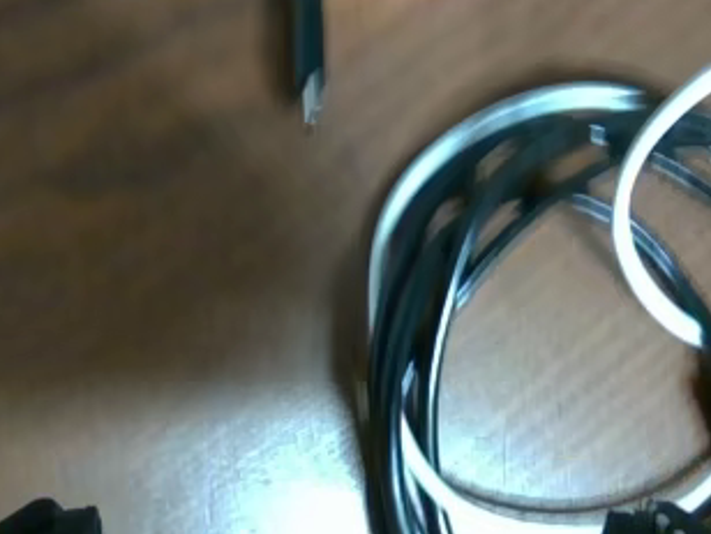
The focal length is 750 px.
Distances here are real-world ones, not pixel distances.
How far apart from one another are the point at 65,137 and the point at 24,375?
0.044 m

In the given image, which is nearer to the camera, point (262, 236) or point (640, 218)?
point (262, 236)

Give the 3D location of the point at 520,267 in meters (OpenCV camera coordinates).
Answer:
(0.035, 0.000, 0.160)

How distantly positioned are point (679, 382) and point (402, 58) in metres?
0.096

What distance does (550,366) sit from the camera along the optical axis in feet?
0.533

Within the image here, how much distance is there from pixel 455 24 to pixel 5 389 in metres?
0.112

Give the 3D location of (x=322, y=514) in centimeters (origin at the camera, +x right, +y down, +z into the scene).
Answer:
(-0.7, 5.0, 15.1)

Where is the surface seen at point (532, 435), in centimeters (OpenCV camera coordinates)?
(3.8, 3.7, 16.2)

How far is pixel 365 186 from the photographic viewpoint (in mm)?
151

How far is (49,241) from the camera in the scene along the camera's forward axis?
137 mm

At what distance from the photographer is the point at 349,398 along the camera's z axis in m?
0.152

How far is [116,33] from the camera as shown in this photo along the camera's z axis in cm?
13.9

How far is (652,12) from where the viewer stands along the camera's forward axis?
16.5cm

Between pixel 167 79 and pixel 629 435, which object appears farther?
pixel 629 435

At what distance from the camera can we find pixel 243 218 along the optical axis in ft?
0.477

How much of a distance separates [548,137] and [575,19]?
0.089 ft

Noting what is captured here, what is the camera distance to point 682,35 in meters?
0.167

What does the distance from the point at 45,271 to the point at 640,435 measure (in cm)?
13.1

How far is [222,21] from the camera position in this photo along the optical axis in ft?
0.470

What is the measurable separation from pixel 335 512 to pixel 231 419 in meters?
0.029
